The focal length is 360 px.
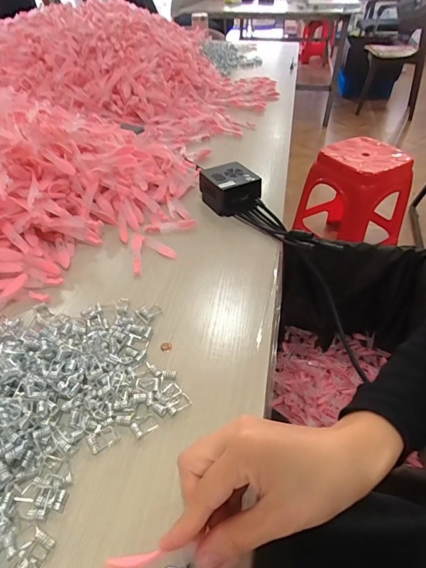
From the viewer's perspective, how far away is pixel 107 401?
326 millimetres

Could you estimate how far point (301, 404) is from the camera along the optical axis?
1.026m

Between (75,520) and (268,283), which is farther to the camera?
(268,283)

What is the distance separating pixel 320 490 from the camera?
21.6cm

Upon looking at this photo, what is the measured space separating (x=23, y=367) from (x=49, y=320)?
70 mm

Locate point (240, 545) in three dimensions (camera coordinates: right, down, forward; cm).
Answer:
(1.6, 15.5, 21.5)

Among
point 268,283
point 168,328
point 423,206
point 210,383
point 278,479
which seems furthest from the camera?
point 423,206

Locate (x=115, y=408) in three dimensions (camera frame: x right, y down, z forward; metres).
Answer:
(-0.087, 0.111, 0.324)

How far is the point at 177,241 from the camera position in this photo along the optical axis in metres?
0.514

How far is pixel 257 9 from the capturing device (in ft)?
7.180

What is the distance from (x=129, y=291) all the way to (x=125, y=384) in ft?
0.447

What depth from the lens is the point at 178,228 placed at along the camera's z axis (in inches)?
20.99

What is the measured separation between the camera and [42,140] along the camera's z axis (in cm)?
52.0

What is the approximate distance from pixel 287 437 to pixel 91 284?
320 millimetres

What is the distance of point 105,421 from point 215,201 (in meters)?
0.365

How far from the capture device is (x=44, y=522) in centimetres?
26.3

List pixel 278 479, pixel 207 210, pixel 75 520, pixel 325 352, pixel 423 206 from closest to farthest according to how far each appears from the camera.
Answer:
1. pixel 278 479
2. pixel 75 520
3. pixel 207 210
4. pixel 325 352
5. pixel 423 206

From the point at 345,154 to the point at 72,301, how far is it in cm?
129.4

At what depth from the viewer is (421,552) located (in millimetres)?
340

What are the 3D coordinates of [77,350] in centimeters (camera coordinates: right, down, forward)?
(-13.3, 6.5, 35.6)

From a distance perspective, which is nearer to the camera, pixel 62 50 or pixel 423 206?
pixel 62 50

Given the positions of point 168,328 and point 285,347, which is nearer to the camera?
point 168,328

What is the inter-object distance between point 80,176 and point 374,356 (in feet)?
3.490
